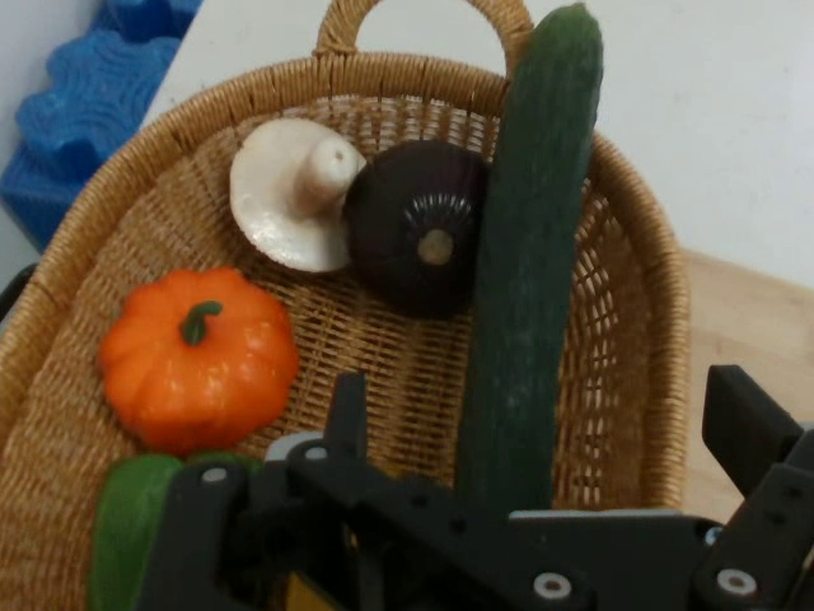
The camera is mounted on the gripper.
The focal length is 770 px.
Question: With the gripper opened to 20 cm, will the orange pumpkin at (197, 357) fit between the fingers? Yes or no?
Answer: Yes

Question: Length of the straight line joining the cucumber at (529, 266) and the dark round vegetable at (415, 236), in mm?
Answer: 57

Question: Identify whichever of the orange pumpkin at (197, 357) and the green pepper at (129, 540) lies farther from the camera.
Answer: orange pumpkin

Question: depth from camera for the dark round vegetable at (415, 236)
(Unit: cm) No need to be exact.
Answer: 33

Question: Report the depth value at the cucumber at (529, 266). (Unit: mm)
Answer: 294

